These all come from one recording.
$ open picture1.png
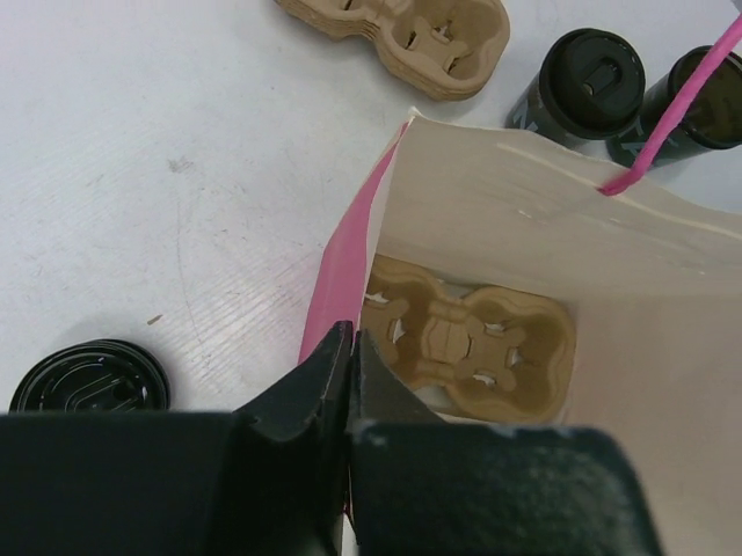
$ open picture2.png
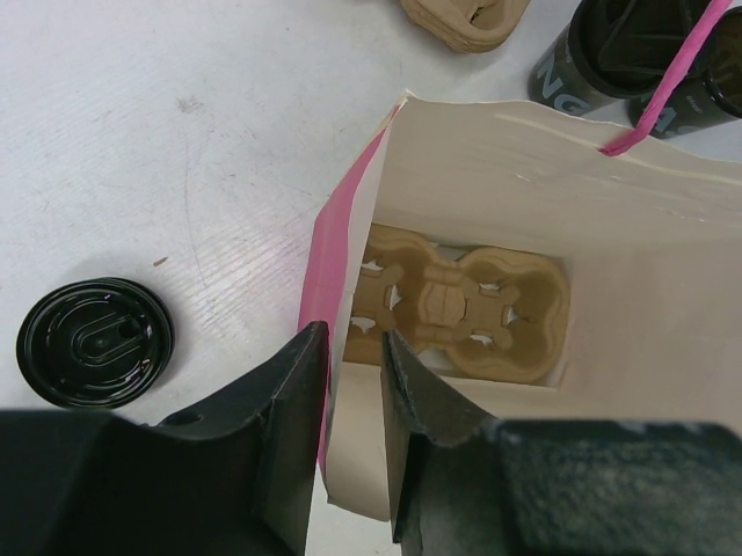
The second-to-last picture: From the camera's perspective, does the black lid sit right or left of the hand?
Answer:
left
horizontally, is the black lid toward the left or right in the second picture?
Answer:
left
